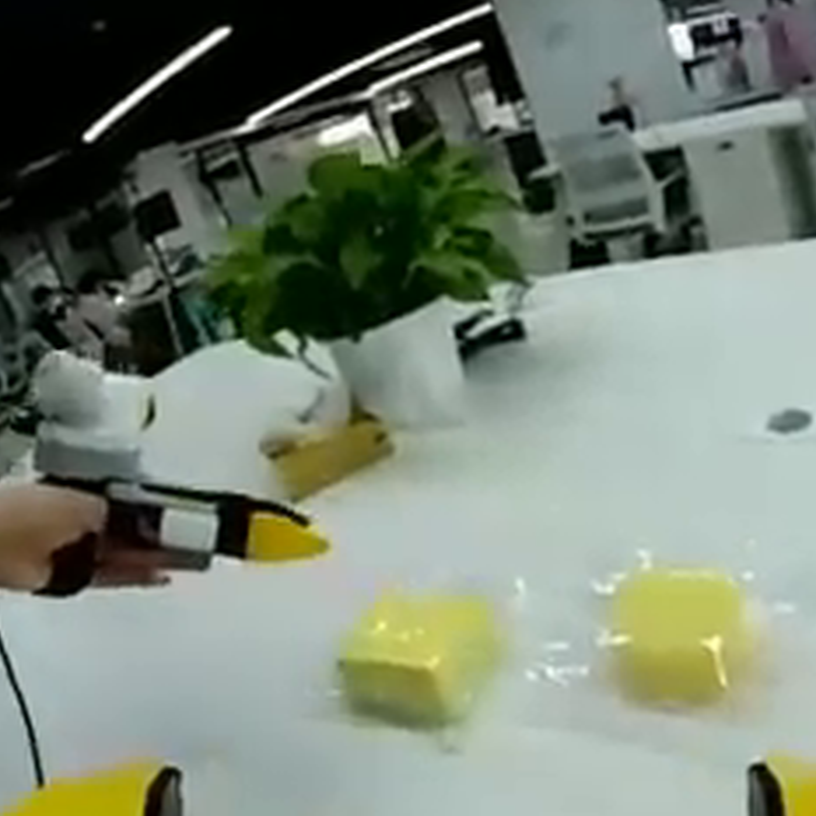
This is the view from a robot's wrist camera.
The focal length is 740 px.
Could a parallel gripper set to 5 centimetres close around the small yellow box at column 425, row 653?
No
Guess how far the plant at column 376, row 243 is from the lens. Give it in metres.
0.778 metres
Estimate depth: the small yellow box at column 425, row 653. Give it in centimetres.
42.1 centimetres
